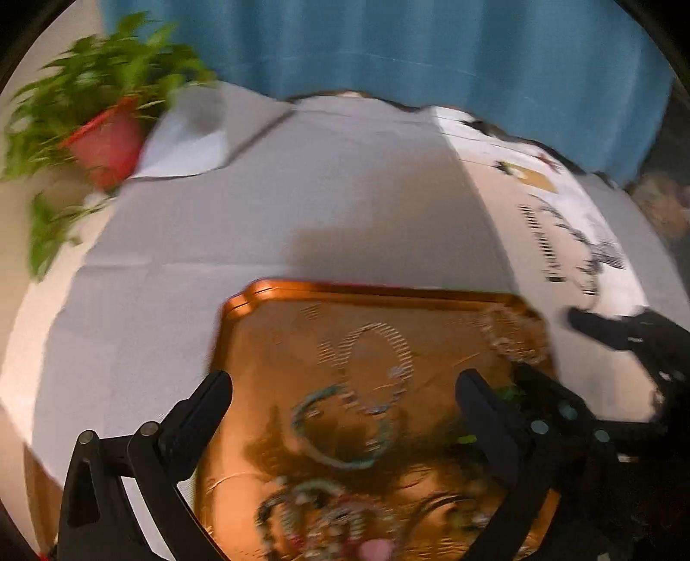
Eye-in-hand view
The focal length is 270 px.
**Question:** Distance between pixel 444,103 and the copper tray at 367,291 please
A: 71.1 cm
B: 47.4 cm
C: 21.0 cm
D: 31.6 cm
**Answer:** B

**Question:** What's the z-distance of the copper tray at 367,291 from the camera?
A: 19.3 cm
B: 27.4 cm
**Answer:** A

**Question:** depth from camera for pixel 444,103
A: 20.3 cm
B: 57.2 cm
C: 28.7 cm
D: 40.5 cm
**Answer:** D

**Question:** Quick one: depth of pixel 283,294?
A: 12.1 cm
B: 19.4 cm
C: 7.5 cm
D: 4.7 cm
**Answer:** B

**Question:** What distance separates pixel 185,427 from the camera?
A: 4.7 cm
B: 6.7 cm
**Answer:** B

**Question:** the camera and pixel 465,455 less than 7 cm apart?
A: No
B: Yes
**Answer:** A

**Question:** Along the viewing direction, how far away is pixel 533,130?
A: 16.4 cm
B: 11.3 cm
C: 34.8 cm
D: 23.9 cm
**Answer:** C

